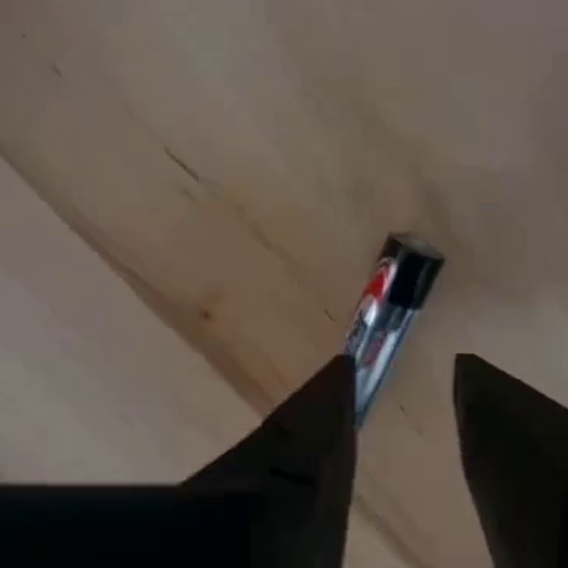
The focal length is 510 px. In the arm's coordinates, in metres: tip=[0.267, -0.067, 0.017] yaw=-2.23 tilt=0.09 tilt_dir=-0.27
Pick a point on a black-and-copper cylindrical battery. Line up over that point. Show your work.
Black-and-copper cylindrical battery: at (393, 297)
Going straight down, the gripper lands at: (398, 356)
Gap right in the image ≈ -0.002 m
Gap up in the image ≈ 0.015 m
Image right, in the arm's axes = (cos(yaw), sin(yaw)) = (cos(-2.23), sin(-2.23)) = (-0.612, -0.790)
Image up, in the arm's axes = (-sin(yaw), cos(yaw)) = (0.790, -0.612)
Move = gap right × image right + gap up × image up = -0.002 × (-0.612, -0.790) + 0.015 × (0.790, -0.612) = (0.013, -0.008) m
Goal = tip + move = (0.267, -0.067) + (0.013, -0.008) = (0.280, -0.075) m
Length of the move = √(0.013² + (-0.008)²) = 0.015 m
Lined up to begin with (within 0.02 m)? 0.015 < 0.02, so yes
